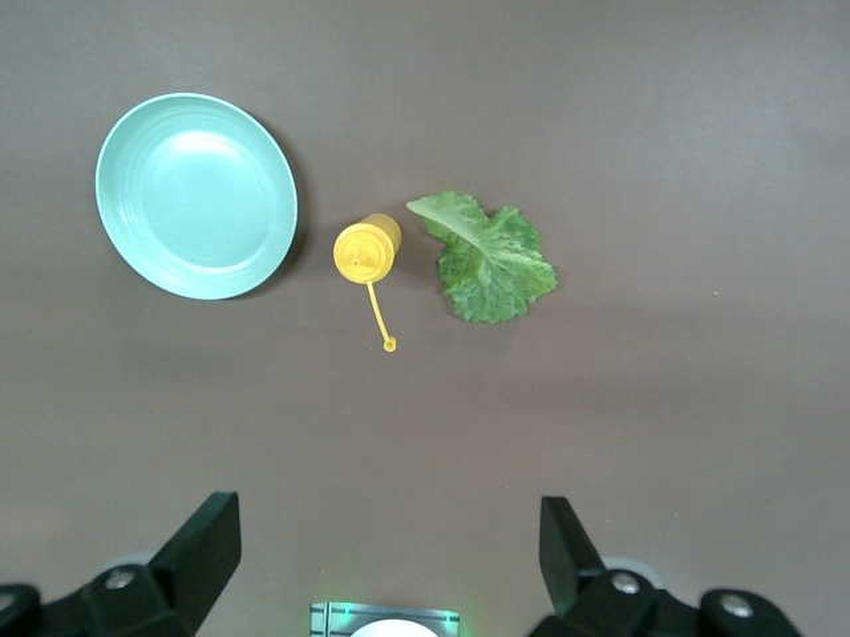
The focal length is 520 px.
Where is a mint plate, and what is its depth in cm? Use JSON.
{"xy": [194, 195], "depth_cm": 52.4}
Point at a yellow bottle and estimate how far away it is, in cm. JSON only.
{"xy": [365, 251], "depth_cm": 39.1}
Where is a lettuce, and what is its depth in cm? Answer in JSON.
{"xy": [490, 256], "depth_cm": 52.4}
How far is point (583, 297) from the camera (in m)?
0.56
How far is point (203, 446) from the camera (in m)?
0.61
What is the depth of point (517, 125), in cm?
50.7
